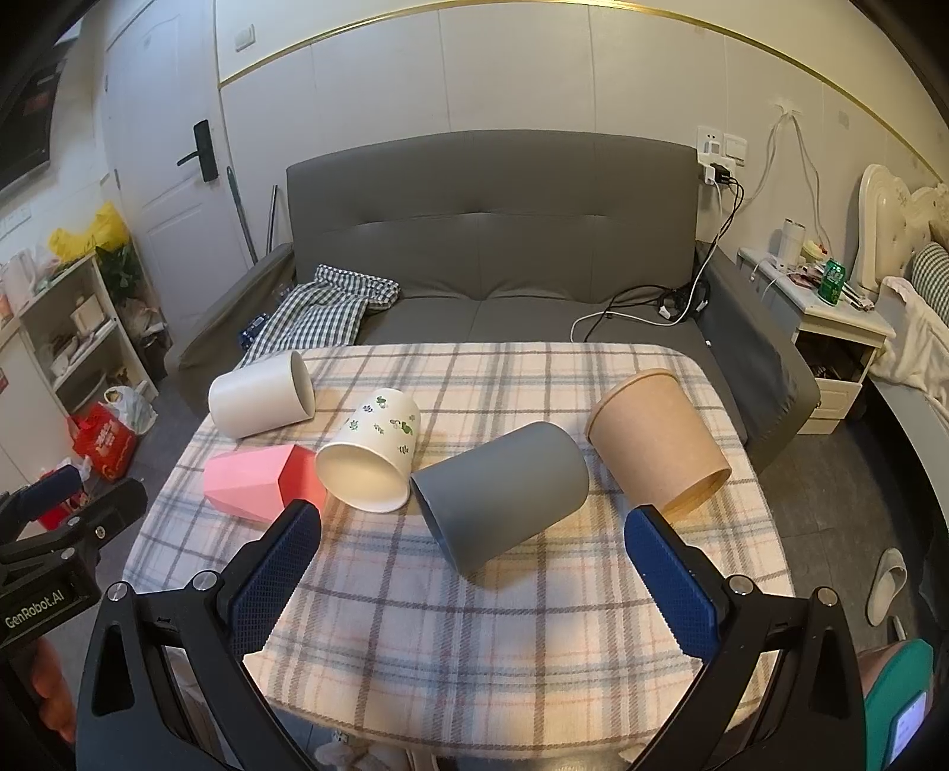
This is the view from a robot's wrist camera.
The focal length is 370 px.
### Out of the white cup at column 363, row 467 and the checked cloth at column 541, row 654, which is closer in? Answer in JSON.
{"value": "checked cloth"}

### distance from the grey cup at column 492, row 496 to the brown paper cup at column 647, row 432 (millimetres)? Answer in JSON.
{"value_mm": 109}

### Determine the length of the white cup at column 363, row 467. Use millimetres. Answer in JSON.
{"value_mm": 95}

